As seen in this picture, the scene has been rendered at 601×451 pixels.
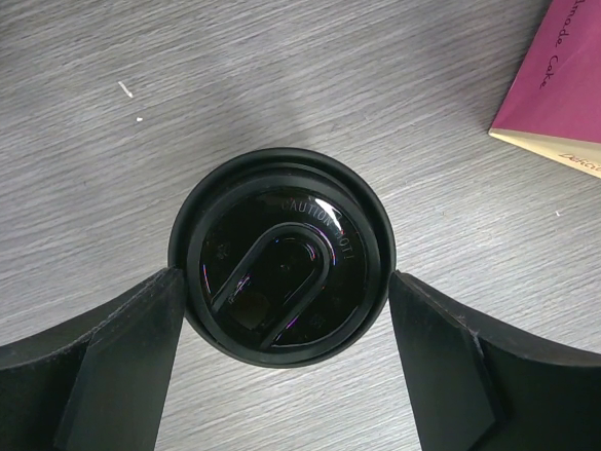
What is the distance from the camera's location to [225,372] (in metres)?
0.26

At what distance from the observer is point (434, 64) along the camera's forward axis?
238mm

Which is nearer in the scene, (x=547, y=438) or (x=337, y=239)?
(x=547, y=438)

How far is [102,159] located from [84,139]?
1.5cm

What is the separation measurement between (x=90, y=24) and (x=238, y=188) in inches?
6.17

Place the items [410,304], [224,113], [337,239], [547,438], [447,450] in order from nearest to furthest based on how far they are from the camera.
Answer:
[547,438], [447,450], [410,304], [337,239], [224,113]

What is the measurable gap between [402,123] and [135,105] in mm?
156

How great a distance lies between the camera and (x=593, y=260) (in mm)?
267

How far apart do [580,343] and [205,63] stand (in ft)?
1.00

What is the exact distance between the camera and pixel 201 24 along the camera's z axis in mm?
225

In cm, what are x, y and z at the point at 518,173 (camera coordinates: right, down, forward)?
(13.6, -3.3, 25.3)

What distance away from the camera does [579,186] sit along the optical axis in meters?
0.26

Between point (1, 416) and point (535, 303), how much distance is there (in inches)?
11.55

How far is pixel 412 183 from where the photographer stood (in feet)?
0.82

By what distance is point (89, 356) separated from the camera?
0.08m

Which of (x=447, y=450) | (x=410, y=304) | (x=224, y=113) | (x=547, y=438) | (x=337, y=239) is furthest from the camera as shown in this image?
(x=224, y=113)

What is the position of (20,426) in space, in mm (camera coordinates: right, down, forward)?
(-42, 30, 59)

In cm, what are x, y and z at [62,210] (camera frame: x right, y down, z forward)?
(-14.1, -0.9, 23.6)

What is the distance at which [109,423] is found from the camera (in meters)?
0.09

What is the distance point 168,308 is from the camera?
0.13 m

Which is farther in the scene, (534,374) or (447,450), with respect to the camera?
(447,450)

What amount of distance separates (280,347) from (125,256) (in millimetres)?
139
